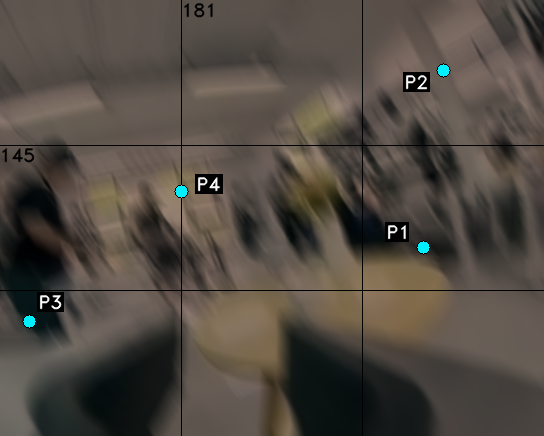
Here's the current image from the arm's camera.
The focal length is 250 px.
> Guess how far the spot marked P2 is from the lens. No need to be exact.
around 2.4 meters
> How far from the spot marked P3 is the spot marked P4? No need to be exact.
around 3.8 meters
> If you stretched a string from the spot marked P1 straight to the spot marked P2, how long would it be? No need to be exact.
around 2.0 meters
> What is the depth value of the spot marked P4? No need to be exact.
around 4.7 meters
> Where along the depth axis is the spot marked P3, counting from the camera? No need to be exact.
around 1.1 meters
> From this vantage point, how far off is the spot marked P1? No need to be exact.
around 2.7 meters
